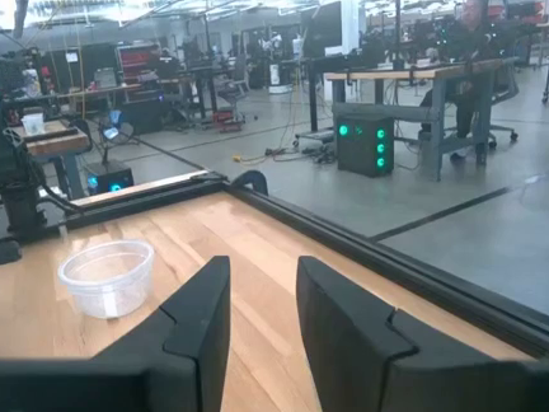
(1) The spot at [506, 210] closer than 200 centimetres to the lens?
[A] Yes
[B] No
Solution: B
(2) Please report the distance between the lens and the spot at [385, 60].
[A] 383 centimetres
[B] 546 centimetres
Solution: A
(3) Which is nearer to us in this shot, the spot at [83, 221] or the spot at [521, 195]?
[A] the spot at [521, 195]
[B] the spot at [83, 221]
Solution: B
(4) Does the spot at [29, 252] appear closer to the camera than the spot at [174, 64] in this picture?
[A] Yes
[B] No
Solution: A
